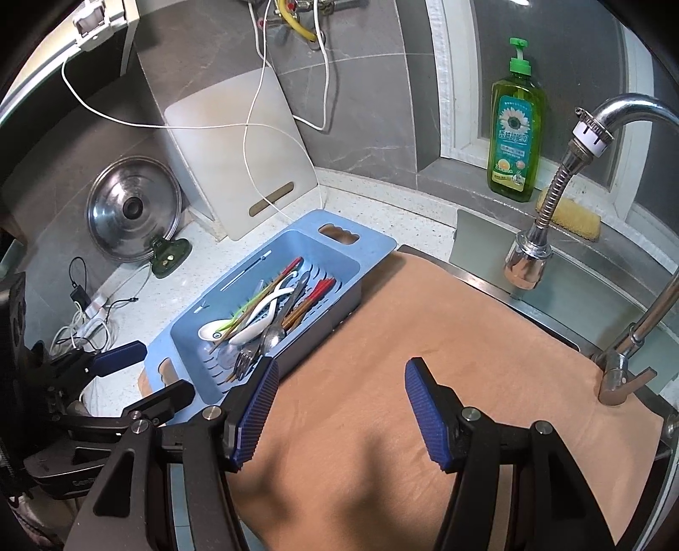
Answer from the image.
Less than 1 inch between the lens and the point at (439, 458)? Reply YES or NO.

NO

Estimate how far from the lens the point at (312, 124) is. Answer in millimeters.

524

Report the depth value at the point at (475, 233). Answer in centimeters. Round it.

34

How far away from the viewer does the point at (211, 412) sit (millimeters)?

75

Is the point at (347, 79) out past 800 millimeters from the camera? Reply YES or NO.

NO

